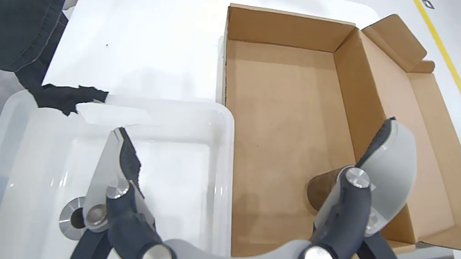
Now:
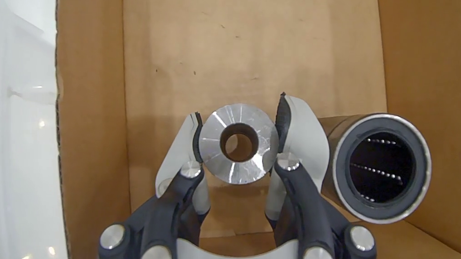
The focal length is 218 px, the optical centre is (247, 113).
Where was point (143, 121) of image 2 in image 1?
hidden
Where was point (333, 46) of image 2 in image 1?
[326, 137]
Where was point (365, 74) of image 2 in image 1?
[344, 153]
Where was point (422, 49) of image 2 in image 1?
[369, 140]
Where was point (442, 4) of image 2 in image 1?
[375, 121]
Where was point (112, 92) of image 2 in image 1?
hidden
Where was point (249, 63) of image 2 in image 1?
[285, 144]
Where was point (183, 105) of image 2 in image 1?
[251, 164]
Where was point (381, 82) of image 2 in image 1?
[352, 157]
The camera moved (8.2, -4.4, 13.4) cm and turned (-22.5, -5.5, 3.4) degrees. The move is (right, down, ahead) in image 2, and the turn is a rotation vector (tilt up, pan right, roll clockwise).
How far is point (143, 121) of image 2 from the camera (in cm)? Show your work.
Same point in image 1: hidden, so can't triangulate
Depth by eye ~ 15.7 cm
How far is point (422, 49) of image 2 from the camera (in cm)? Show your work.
Same point in image 1: (369, 140)
Lens distortion: too large to triangulate
Depth by eye ~ 14.2 cm
